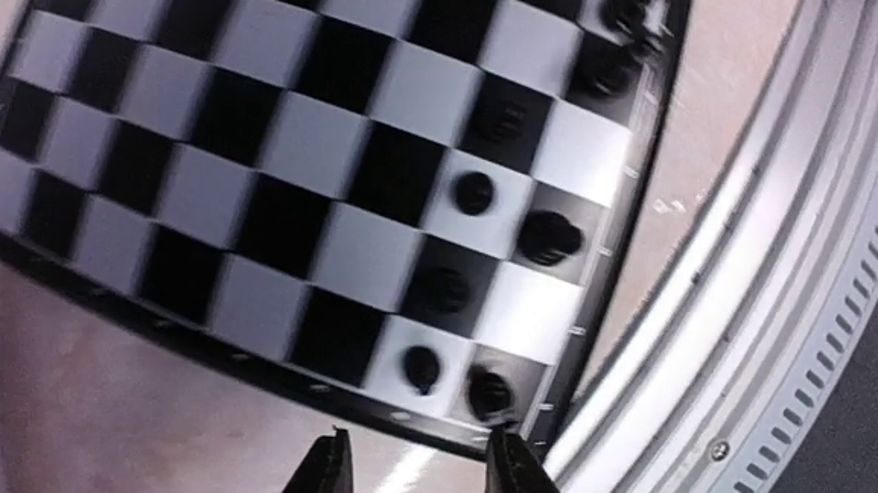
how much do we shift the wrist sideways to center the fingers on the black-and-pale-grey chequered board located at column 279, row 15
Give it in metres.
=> Left by 0.051m.
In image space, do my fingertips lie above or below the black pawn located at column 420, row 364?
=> Below.
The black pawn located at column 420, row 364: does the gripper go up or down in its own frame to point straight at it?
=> Down.
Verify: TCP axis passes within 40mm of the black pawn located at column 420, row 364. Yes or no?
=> No.
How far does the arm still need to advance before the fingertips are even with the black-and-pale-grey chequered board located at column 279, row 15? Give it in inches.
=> Roughly 5.5in.
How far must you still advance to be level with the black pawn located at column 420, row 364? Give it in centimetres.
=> Roughly 7.9cm.
